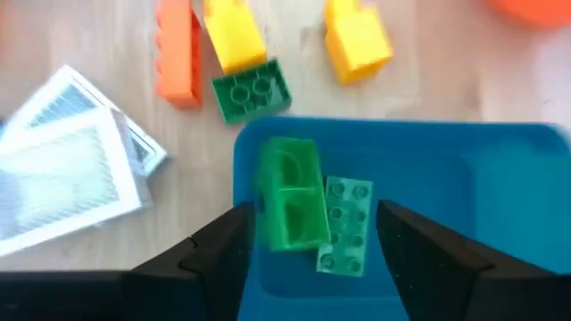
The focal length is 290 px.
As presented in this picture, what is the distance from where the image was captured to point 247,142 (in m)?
0.155

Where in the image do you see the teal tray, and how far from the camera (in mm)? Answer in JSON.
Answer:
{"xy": [500, 205], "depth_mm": 197}

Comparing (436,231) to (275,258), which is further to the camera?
(275,258)

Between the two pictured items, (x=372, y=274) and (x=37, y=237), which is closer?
(x=37, y=237)

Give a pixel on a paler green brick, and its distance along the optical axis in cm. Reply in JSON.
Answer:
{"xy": [343, 235], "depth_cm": 18.8}

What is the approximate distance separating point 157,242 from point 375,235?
15.7 centimetres

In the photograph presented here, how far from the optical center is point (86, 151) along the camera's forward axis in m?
0.169

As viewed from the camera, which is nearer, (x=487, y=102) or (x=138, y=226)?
(x=138, y=226)

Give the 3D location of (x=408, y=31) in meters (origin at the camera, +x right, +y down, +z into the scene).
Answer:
(0.096, -0.104, 0.226)

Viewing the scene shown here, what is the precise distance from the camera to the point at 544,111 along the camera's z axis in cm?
22.6

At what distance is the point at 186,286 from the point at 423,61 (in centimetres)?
23.7

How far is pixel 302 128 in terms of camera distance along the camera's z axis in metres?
0.161

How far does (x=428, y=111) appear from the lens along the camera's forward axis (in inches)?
8.72

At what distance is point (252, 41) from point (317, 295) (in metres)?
0.180

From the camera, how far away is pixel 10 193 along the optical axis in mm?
165

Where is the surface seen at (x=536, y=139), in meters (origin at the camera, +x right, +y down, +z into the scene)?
(0.144, -0.013, 0.164)

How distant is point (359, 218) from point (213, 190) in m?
0.104

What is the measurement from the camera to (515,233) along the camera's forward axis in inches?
7.28

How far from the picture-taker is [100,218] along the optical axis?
166mm
